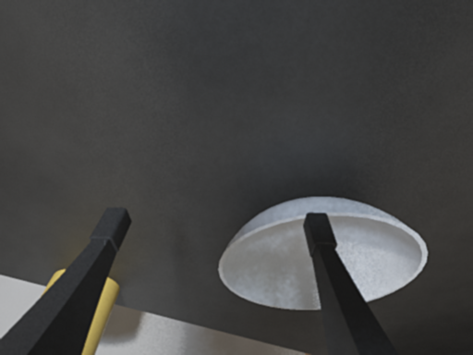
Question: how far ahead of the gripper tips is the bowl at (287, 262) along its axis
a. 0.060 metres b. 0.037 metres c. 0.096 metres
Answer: a.

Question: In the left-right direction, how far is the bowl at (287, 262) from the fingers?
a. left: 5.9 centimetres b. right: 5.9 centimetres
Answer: b.

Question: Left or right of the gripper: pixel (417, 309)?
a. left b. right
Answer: b.

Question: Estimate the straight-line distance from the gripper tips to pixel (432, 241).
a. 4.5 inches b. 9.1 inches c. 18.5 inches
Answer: b.

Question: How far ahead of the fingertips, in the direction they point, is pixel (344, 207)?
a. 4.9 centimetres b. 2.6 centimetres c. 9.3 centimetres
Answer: b.

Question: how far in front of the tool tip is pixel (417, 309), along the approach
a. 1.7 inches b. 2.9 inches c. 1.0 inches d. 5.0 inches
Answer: b.

